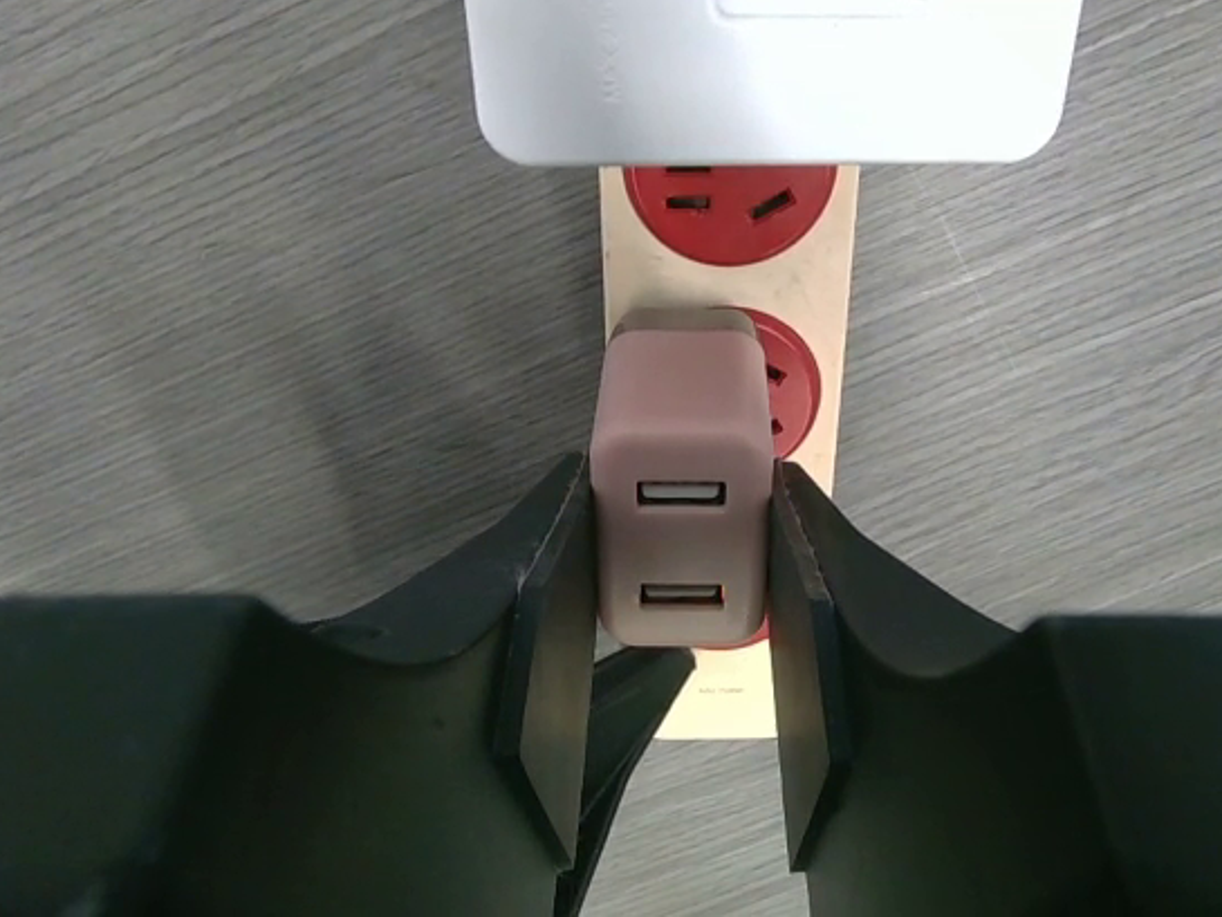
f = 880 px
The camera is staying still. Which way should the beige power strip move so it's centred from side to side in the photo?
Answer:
left
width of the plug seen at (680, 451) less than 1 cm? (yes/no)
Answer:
no
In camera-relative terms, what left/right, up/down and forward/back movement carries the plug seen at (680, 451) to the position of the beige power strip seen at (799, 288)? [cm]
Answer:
2.1 to the right; 2.7 up; 4.0 forward
